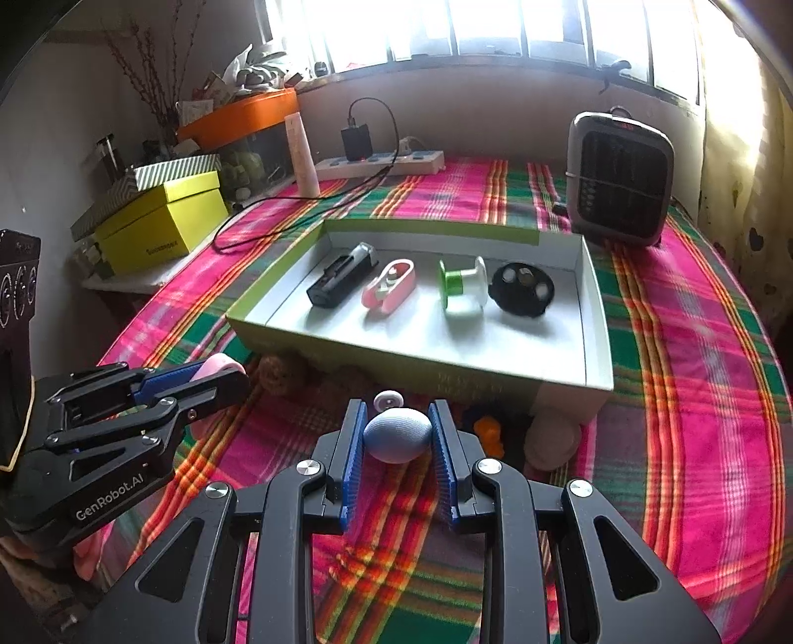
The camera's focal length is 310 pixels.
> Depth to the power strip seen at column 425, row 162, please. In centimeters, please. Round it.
Around 43 centimeters.
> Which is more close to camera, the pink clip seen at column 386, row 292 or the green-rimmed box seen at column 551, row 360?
Closer: the green-rimmed box
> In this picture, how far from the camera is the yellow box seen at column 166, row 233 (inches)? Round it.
The yellow box seen at column 166, row 233 sits about 15 inches away.
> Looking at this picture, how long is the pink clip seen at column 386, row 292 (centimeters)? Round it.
5 centimeters or so.
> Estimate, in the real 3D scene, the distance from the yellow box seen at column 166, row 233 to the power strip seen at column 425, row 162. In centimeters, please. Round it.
It's about 43 centimeters.
